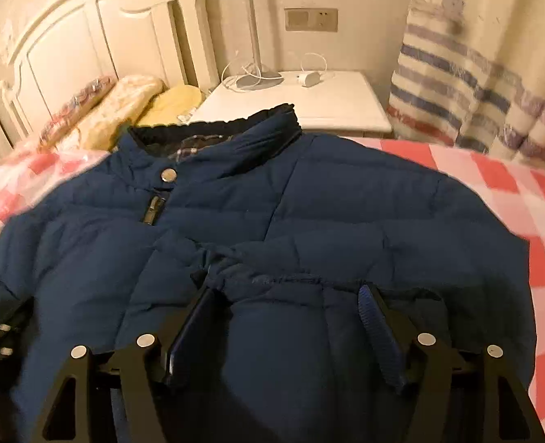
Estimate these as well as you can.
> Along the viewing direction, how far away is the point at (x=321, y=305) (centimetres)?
About 10.6 centimetres from the camera.
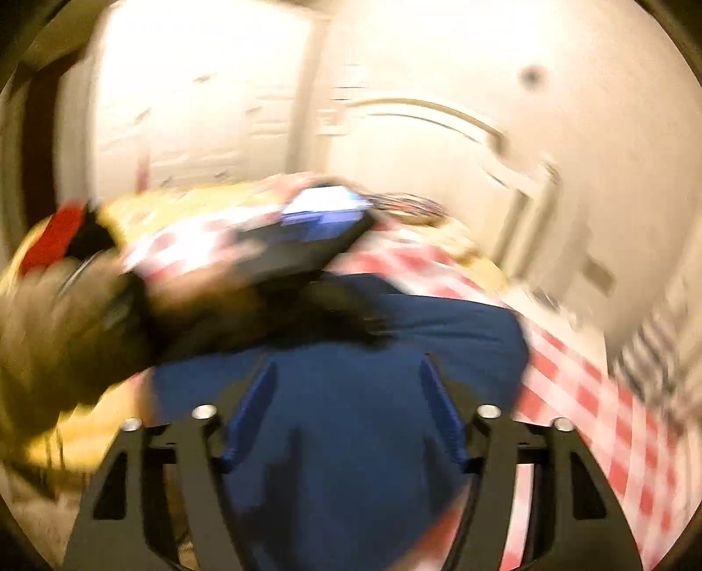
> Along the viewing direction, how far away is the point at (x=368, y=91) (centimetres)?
About 129.1 centimetres from the camera.
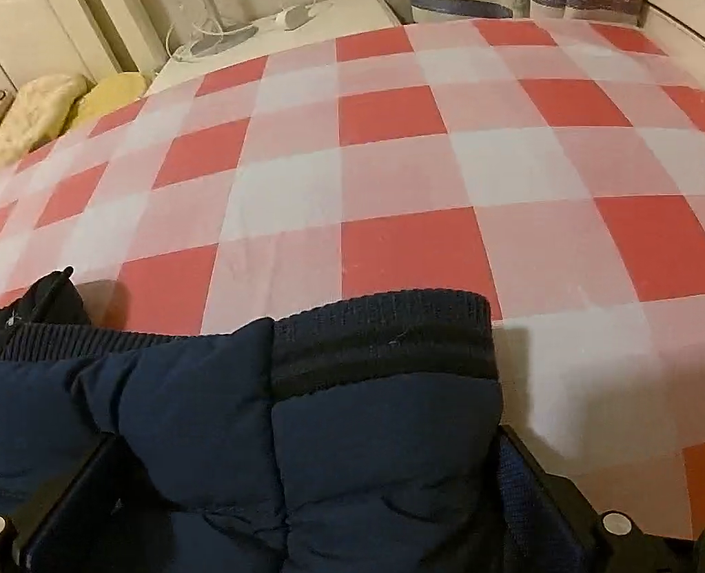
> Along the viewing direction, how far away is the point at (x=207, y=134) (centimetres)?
About 25.6 centimetres from the camera.
